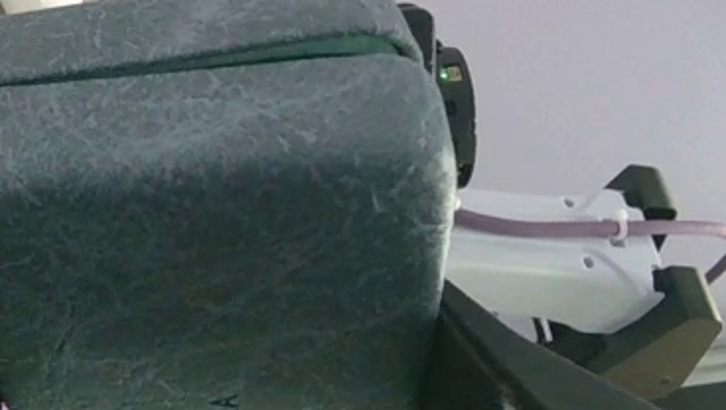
Operator: Distance from camera: which is greater, the spot at pixel (689, 357) or the spot at pixel (519, 383)?
Robot: As for the spot at pixel (689, 357) and the spot at pixel (519, 383), the farther away is the spot at pixel (689, 357).
Operator: Tell me if the spot at pixel (340, 205) is nearer to the camera than 0.18 m. Yes or no?
Robot: Yes
Operator: From this vantage point, how far off is the spot at pixel (77, 245)?
Robot: The spot at pixel (77, 245) sits 0.097 m from the camera.
